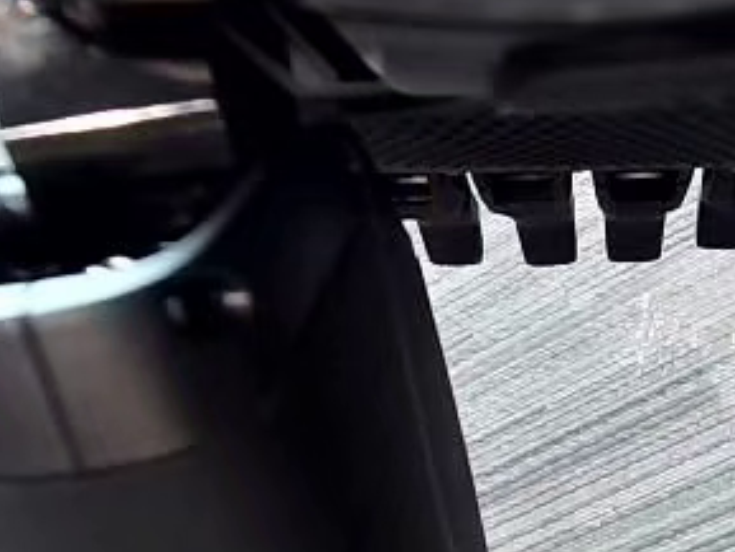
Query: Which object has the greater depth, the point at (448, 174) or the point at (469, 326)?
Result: point at (469, 326)
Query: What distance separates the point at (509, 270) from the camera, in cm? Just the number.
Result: 60.8
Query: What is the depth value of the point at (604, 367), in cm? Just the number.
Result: 55.6
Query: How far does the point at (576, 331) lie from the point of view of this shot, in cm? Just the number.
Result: 57.2
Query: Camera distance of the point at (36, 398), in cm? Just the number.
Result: 4.9
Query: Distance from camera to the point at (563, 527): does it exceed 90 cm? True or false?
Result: False.
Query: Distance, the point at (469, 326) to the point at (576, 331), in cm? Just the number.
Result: 9.0
